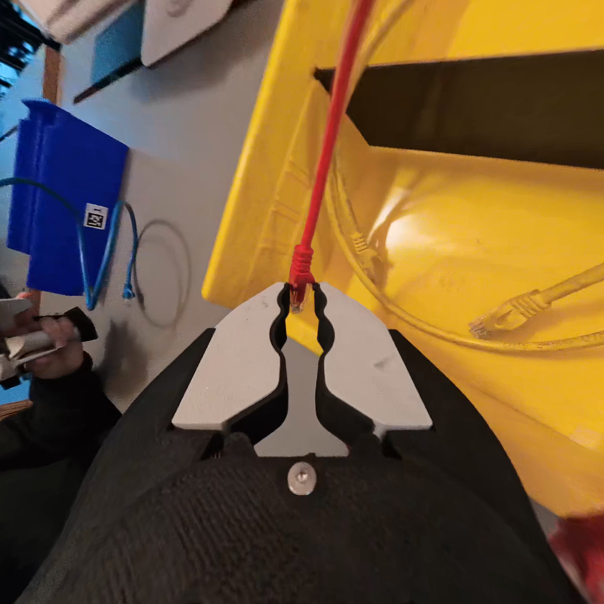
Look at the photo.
I need to know which of the surface at (9, 135) and the yellow bin at (457, 261) is farther from the camera. Use a full sentence.

Looking at the surface at (9, 135) and the yellow bin at (457, 261), the one further back is the surface at (9, 135).

What depth does the camera see the surface at (145, 70) at? Use a full sentence.

From the viewpoint of this photo, the surface at (145, 70) is 41.2 cm away.

Which sits in front relative to the camera, the surface at (345, 212) or the surface at (243, 2)? Use a full sentence.

In the comparison between the surface at (345, 212) and the surface at (243, 2), the closer to the camera is the surface at (345, 212).

Taking depth into account, what's the distance between the surface at (243, 2) and the yellow bin at (457, 261)? Use a full sentence.

The 3D distance between the surface at (243, 2) and the yellow bin at (457, 261) comes to 37.2 cm.

Which one is farther, camera-wise: the surface at (451, 232) or the surface at (45, 180)? Use a full sentence.

In this photo, of the surface at (451, 232) and the surface at (45, 180), the more distant one is the surface at (45, 180).

Where along the depth axis is the surface at (593, 307), counting from the camera? Use a full sentence.

The surface at (593, 307) appears at a camera distance of 13.0 cm.

distance the surface at (145, 70) and the surface at (345, 212)
Use a full sentence.

Measured in 3D, the distance from the surface at (145, 70) to the surface at (345, 212) is 49.5 cm.

